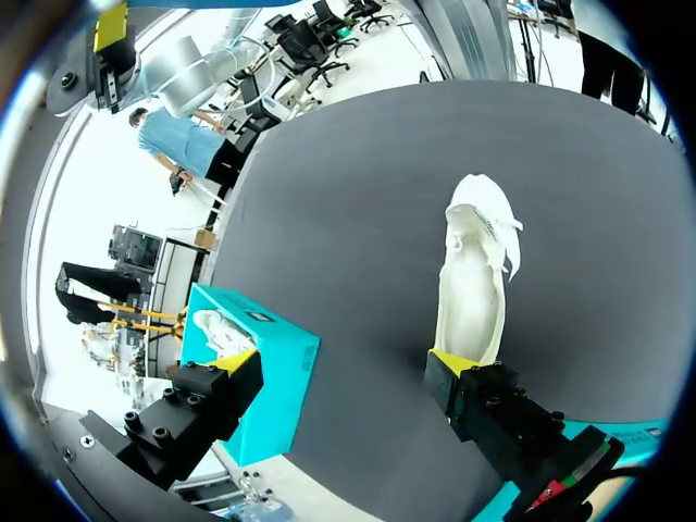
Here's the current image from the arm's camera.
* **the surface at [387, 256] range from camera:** 0.382 m.
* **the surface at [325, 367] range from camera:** 0.394 m.
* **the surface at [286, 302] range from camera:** 0.490 m.
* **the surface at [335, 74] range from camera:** 2.204 m.
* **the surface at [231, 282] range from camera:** 0.654 m.
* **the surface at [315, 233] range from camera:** 0.490 m.
